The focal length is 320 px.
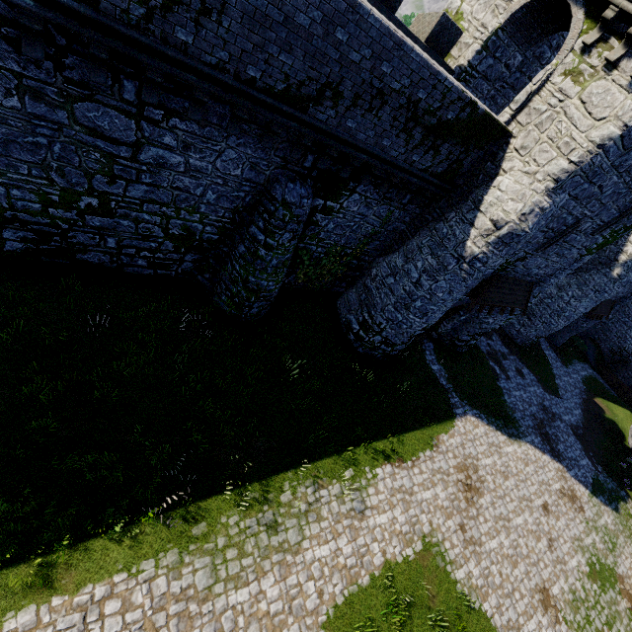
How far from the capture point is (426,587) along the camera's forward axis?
11086 millimetres

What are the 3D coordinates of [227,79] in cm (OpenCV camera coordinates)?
(-197, -528, 705)

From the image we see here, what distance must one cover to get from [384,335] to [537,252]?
769 centimetres

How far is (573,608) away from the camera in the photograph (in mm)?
14211

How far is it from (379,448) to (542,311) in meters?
21.9

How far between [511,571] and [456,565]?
11.0 feet

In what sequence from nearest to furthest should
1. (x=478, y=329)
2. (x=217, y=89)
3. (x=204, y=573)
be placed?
(x=217, y=89) → (x=204, y=573) → (x=478, y=329)

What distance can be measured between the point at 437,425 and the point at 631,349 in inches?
1430

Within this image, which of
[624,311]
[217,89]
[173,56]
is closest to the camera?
[173,56]

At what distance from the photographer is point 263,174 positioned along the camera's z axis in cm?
1005

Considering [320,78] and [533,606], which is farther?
[533,606]

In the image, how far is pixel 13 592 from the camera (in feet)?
21.5

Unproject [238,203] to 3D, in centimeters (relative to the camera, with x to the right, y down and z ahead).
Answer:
(-264, -381, 1074)

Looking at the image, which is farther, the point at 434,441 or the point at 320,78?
the point at 434,441

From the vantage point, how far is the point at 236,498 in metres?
9.58

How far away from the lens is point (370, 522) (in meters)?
11.4

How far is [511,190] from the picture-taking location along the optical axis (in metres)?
11.0

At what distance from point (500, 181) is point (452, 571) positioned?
47.9ft

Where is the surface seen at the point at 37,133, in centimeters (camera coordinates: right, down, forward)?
(-644, -421, 730)

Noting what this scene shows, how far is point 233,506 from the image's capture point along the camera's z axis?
371 inches

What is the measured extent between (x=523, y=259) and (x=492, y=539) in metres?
12.6

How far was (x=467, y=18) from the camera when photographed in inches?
498

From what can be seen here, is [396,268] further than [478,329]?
No
